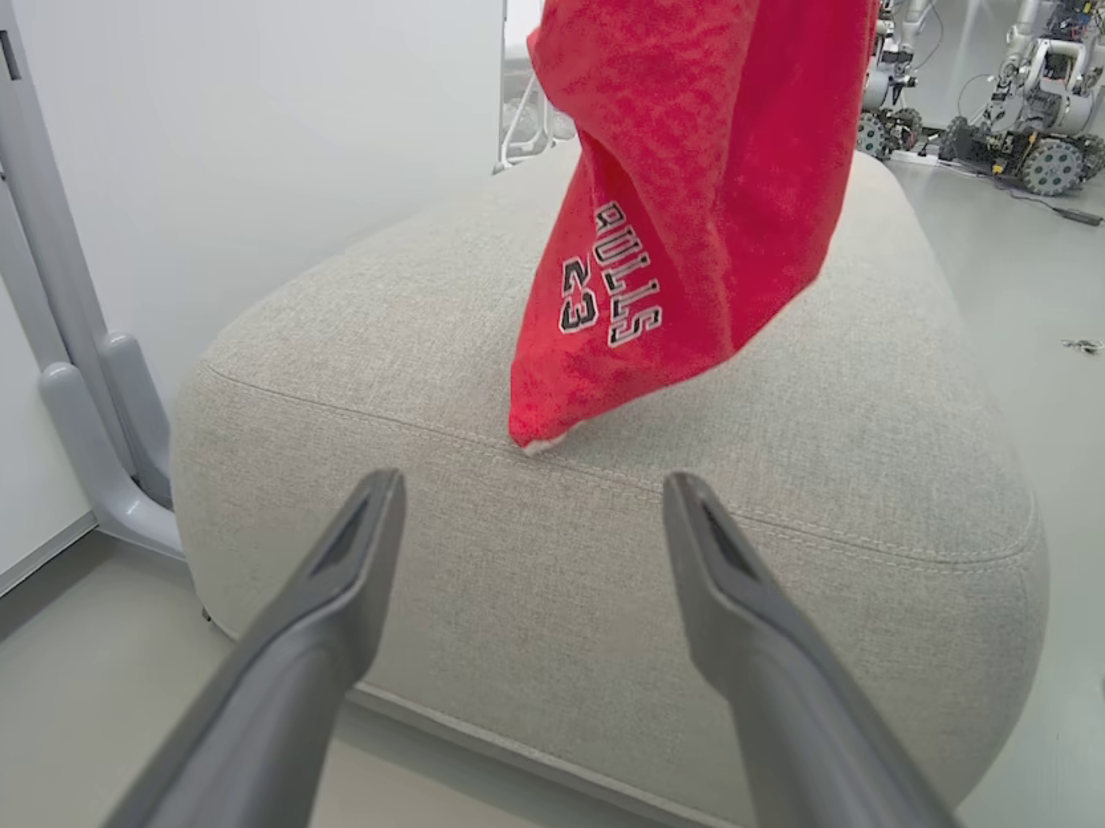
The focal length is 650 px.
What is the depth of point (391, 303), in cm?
43.6
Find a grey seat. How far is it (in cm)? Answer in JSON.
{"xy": [596, 596], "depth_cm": 34.1}
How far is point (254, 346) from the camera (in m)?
0.42
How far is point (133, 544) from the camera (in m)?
0.72
